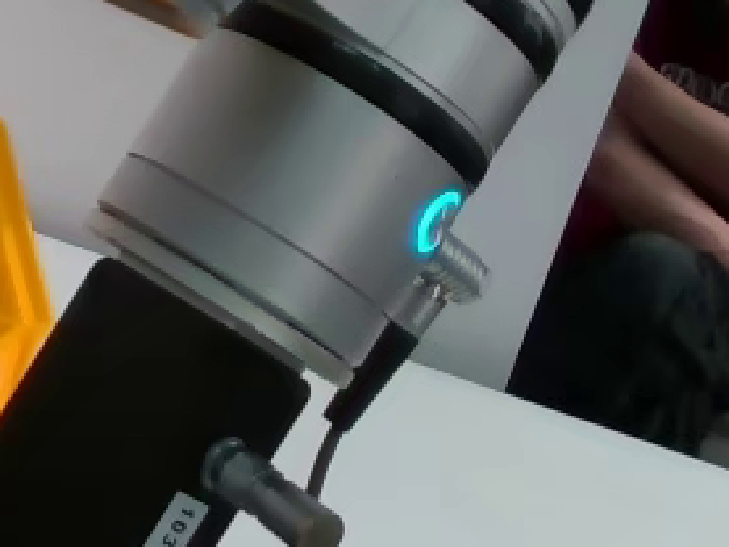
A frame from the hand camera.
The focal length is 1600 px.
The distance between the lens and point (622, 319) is 182.4cm.
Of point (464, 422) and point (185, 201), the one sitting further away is point (464, 422).
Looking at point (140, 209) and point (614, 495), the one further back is point (614, 495).
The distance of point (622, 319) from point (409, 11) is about 159.0cm.
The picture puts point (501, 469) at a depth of 70.5cm.
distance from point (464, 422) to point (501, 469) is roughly 4.8cm
